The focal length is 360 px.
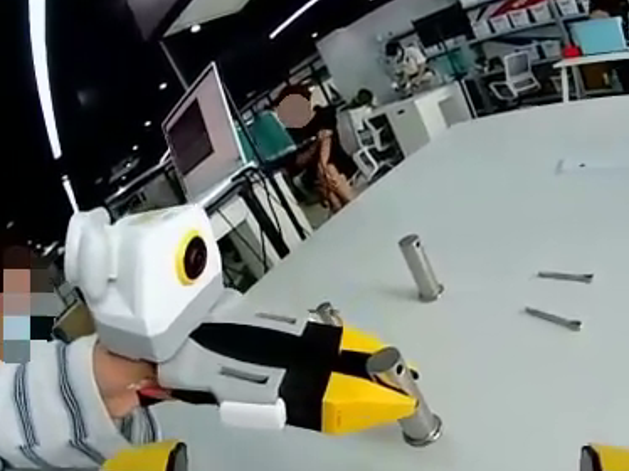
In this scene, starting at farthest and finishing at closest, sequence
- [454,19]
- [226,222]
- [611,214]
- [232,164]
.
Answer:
1. [454,19]
2. [226,222]
3. [232,164]
4. [611,214]

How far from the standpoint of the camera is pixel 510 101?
12.946 feet

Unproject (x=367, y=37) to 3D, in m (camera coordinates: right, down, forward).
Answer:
(0.764, -3.421, 5.405)

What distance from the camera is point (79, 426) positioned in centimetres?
16.4

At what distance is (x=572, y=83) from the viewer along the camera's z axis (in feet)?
11.292

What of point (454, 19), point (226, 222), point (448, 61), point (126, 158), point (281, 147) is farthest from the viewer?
point (126, 158)

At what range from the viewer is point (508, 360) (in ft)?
0.688

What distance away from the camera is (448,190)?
1.839ft

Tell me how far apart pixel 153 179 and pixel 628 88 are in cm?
618.7

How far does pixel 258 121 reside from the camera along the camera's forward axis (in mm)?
1919

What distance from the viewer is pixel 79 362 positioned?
174 mm

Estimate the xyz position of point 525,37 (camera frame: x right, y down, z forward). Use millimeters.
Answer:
(2822, -3015, 3909)

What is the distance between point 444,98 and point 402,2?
103.64 inches

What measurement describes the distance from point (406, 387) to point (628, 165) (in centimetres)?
46.5

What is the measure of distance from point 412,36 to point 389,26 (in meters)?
0.469

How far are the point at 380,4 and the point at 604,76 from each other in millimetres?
3650

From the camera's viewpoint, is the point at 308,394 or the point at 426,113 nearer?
the point at 308,394

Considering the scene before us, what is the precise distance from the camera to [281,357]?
0.182m

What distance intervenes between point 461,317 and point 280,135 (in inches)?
69.84

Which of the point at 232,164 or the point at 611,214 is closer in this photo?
the point at 611,214

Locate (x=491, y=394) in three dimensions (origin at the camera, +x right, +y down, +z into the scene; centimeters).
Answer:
(11.4, 10.1, 19.3)

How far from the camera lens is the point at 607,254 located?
0.783 feet
